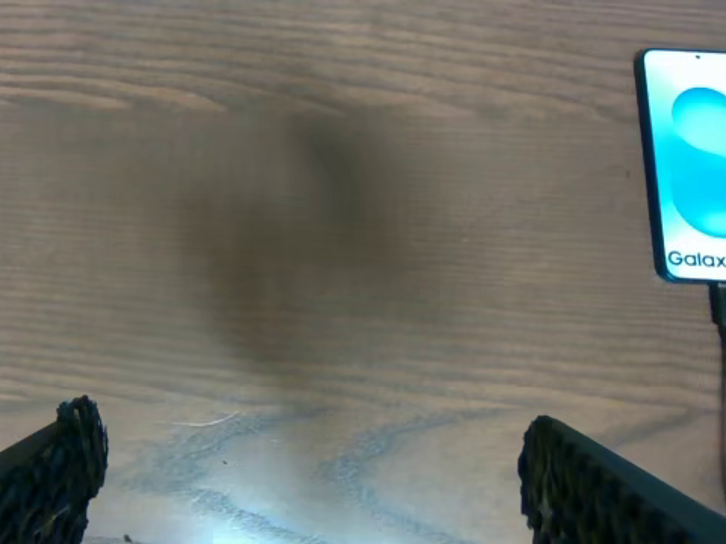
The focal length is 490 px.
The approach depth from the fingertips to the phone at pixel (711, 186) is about 22.1 centimeters.
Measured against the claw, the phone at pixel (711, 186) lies right.
